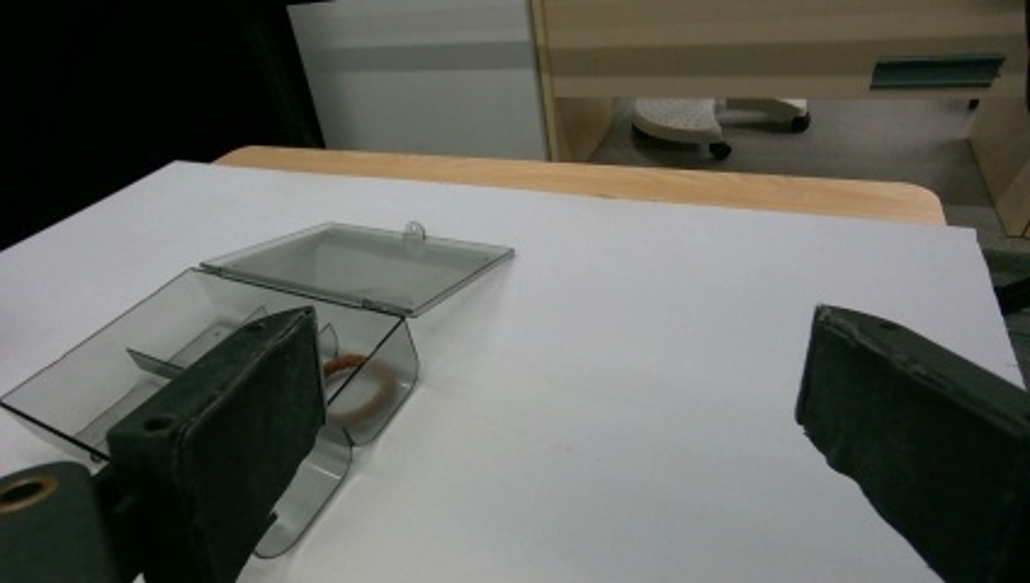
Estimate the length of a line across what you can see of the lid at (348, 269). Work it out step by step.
Real size ≈ 18.7 cm
Edge pixels: (205, 269), (489, 269)
Size in pixels = 489 − 205 = 284 px
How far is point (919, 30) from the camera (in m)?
1.103
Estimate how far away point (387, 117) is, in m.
1.707
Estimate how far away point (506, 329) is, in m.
0.325
